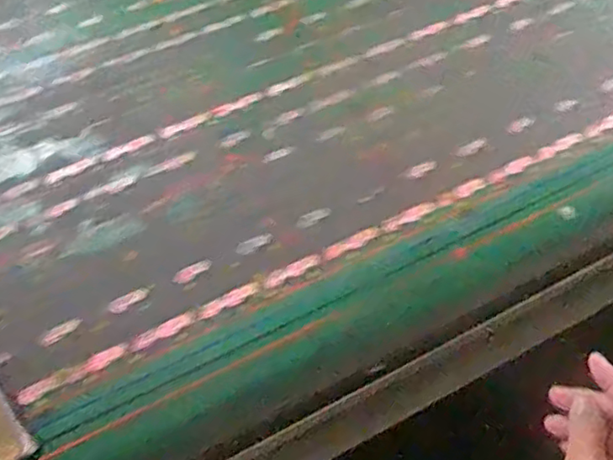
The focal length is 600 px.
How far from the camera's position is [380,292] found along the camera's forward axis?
68.6cm

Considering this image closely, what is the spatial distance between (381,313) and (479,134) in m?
0.276

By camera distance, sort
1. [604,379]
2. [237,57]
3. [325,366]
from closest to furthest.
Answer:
[604,379]
[325,366]
[237,57]

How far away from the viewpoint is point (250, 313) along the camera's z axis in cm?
67.9

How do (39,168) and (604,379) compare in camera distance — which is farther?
(39,168)

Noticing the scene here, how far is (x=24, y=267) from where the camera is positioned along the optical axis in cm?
72.5

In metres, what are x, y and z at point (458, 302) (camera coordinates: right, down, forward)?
(0.176, 0.081, 0.691)

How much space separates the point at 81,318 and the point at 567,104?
669mm

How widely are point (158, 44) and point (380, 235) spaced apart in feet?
1.526

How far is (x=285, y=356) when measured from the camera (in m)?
0.664

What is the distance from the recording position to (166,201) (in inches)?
29.83

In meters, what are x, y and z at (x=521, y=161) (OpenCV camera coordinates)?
(0.276, -0.088, 0.751)

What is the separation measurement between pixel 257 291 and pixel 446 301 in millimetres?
215

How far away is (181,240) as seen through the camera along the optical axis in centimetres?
72.4

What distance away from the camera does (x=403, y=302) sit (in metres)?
0.685

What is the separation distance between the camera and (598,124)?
2.551 feet

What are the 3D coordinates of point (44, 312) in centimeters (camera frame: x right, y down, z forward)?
(-29.4, 9.0, 69.7)

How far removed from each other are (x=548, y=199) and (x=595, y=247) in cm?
7.7

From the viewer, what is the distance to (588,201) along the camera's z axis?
0.723 m

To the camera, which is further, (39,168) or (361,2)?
(361,2)

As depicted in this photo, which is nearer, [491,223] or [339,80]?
[491,223]

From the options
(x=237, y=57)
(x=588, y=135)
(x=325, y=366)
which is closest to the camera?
(x=325, y=366)

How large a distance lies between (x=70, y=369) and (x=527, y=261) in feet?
1.726
